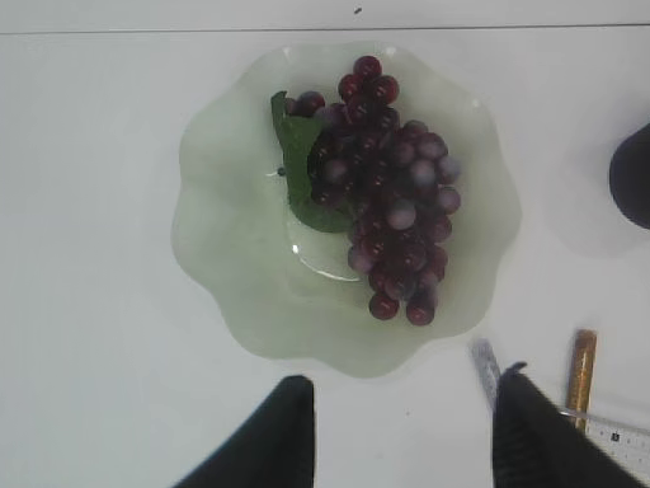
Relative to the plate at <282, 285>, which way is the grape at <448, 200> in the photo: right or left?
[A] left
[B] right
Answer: B
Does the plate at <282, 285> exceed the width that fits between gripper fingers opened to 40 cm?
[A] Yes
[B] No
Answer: B
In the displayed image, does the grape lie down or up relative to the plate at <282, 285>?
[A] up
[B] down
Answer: A
